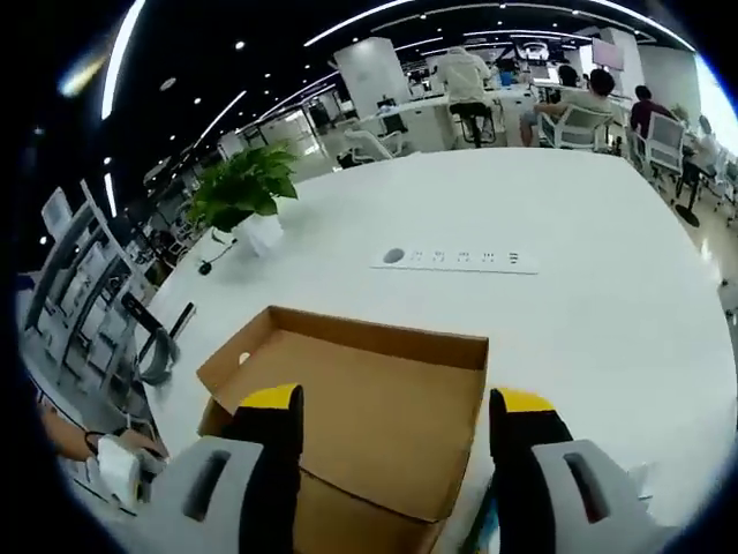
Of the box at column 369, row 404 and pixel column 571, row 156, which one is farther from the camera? Pixel column 571, row 156.
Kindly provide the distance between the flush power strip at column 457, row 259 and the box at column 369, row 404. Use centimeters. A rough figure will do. Roughly 27 centimeters.
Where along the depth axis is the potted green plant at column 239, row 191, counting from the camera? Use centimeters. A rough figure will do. Roughly 51 centimeters.
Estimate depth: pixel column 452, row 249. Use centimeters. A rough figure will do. Roughly 41 centimeters.
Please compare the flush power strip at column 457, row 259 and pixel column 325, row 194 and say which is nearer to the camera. The flush power strip at column 457, row 259.
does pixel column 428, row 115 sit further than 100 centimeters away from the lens Yes.
